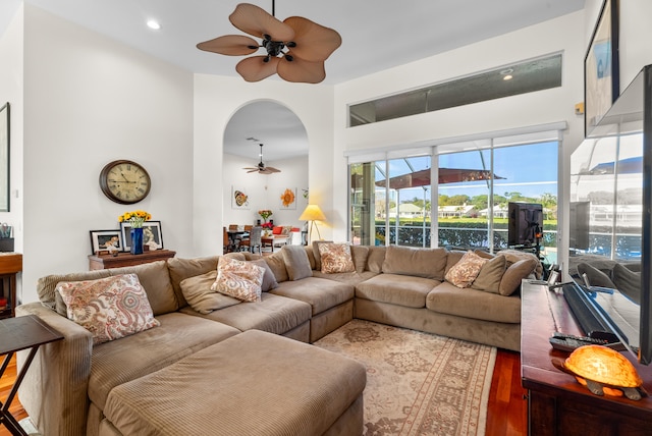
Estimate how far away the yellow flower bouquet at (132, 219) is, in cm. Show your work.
Endpoints: (118, 220), (151, 218)
Actual size ≈ 38.8 cm
Apparent size = √((151 - 118)² + (220 - 218)²) = 33 px
Focal length ≈ 300 px
Depth = focal length · actual size / apparent size = 300 · 38.8 / 33 = 352.7 cm
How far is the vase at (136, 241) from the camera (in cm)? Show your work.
Endpoints: (137, 227), (136, 254)
Actual size ≈ 30.6 cm
Apparent size = √((137 - 136)² + (254 - 227)²) = 27 px
Depth = focal length · actual size / apparent size = 300 · 30.6 / 27 = 340.0 cm
